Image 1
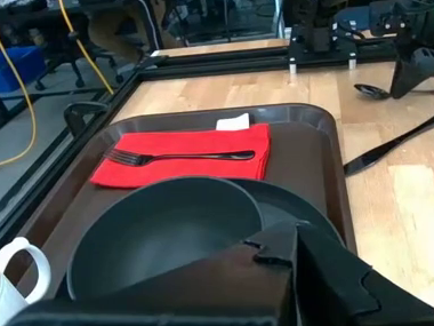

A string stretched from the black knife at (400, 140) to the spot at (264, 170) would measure 17.6 cm.
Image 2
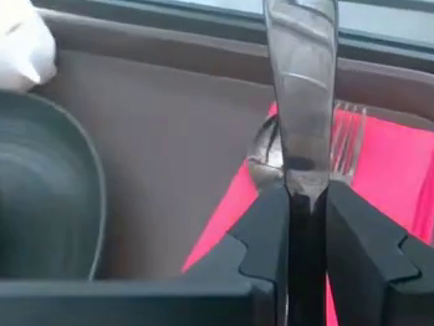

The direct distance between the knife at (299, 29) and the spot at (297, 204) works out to 4.3 cm.
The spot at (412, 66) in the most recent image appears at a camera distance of 28.2 cm.
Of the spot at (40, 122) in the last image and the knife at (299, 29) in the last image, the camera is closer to the knife at (299, 29) in the last image.
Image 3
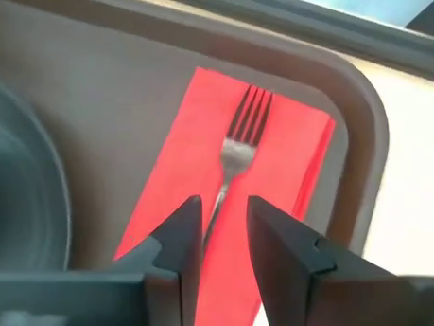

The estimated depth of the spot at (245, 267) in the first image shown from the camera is 6.7 cm.
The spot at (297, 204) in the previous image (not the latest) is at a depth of 9.7 cm.
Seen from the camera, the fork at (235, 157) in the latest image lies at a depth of 24.1 cm.
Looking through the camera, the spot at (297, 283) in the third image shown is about 6.8 cm away.
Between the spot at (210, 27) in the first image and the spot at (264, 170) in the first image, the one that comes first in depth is the spot at (264, 170) in the first image.
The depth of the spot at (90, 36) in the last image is 25.8 cm.
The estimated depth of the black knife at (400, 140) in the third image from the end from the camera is 44.8 cm.
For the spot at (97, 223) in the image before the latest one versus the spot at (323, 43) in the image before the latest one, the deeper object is the spot at (97, 223) in the image before the latest one.
